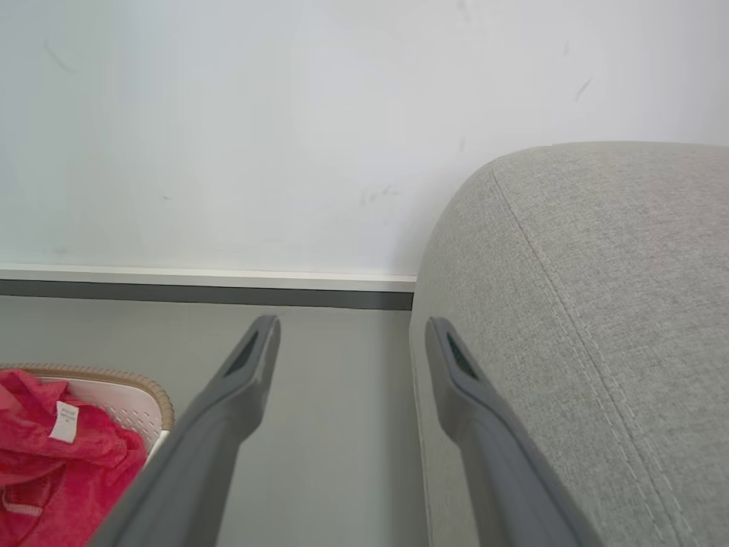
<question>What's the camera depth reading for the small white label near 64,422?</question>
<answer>0.315 metres</answer>
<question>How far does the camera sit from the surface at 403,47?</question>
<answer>0.399 metres</answer>
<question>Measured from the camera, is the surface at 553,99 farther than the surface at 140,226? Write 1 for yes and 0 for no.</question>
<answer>0</answer>
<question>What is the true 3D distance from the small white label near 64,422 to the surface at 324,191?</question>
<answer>0.377 metres</answer>
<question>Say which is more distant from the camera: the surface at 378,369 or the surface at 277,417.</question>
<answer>The surface at 378,369</answer>
